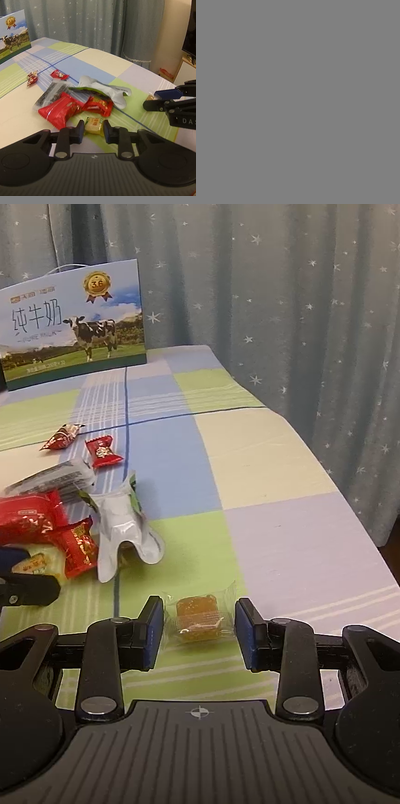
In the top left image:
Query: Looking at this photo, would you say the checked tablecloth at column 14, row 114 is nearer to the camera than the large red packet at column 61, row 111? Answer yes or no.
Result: no
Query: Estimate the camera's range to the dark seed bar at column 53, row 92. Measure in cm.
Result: 19.4
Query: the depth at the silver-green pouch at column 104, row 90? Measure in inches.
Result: 7.7
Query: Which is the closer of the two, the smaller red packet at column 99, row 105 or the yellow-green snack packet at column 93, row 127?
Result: yellow-green snack packet
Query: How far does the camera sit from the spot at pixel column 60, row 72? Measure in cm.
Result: 25.0
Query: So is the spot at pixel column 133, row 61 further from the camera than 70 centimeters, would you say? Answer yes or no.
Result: yes
